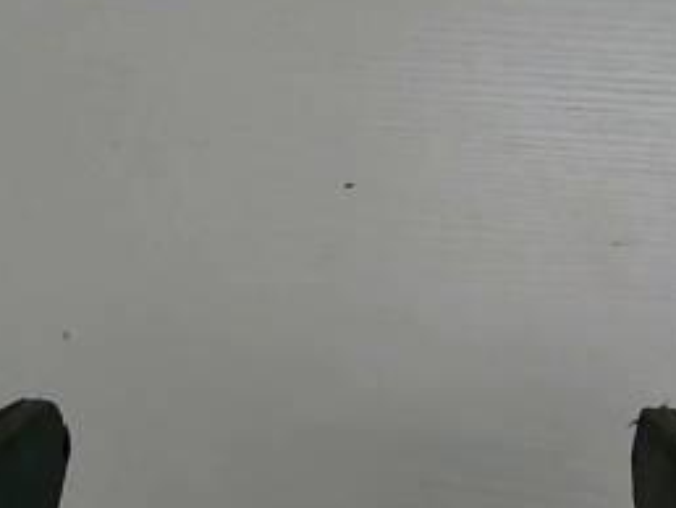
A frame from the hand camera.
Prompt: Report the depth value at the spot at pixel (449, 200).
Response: About 41.6 cm

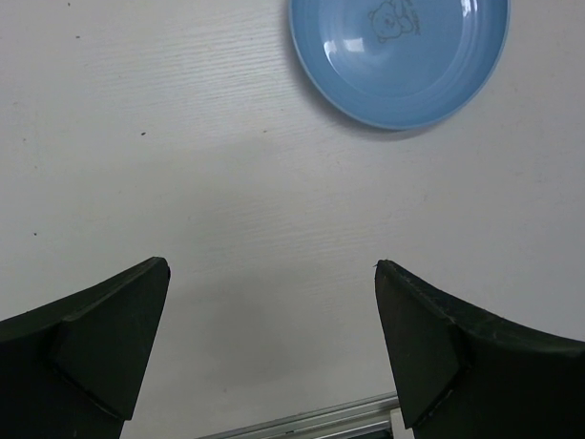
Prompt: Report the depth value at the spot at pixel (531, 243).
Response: About 39.8 cm

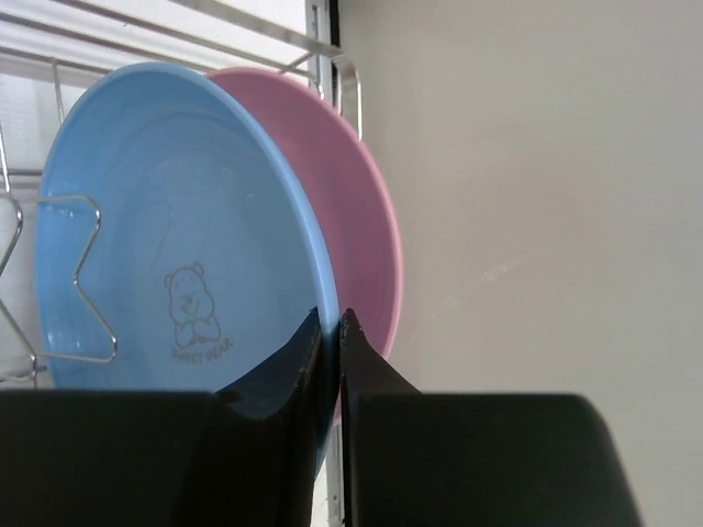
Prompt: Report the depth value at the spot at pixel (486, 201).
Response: About 42.3 cm

